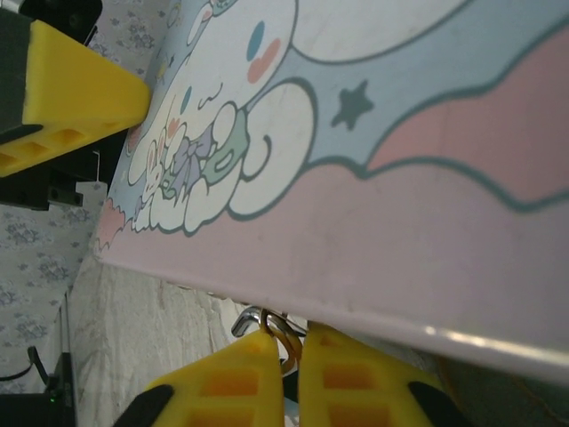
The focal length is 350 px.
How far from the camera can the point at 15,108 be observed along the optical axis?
0.107 m

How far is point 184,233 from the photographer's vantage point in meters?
0.075

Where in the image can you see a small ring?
[286,336]

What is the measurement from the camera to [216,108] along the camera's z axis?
0.080 meters

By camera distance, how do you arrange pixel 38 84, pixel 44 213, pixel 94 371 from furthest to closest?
pixel 44 213, pixel 94 371, pixel 38 84

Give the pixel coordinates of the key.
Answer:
(252,318)

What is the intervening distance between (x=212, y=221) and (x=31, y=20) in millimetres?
102

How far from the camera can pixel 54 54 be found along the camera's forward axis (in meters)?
0.111

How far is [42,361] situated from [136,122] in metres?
0.683

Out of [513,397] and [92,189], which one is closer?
[513,397]

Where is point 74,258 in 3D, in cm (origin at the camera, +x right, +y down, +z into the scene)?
(-39.7, 8.4, 64.7)

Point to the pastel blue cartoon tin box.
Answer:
[400,178]

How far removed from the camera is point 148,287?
298 millimetres

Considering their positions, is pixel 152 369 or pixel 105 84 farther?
pixel 152 369

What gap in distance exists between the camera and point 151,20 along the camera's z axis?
0.644 m

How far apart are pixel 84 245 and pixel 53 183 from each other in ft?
1.707

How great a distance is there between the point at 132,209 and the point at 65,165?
12.2 cm

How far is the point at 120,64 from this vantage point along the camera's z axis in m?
0.631

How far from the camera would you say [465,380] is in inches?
3.47

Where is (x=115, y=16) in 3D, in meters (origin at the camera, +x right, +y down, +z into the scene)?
(-0.304, -0.352, 0.612)
